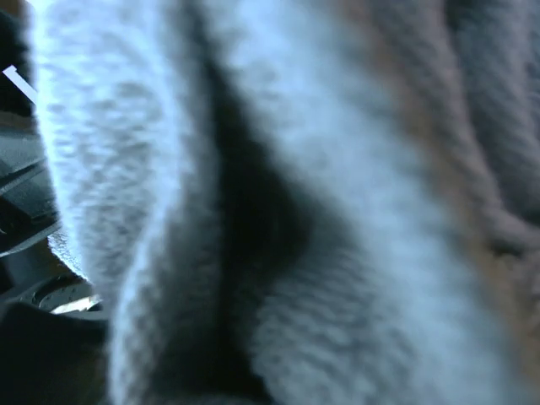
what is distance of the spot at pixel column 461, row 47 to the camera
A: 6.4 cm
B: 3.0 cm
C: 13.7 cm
A

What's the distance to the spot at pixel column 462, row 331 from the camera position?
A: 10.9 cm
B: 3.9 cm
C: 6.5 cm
B

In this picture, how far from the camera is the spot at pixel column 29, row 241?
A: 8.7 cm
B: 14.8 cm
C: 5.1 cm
B

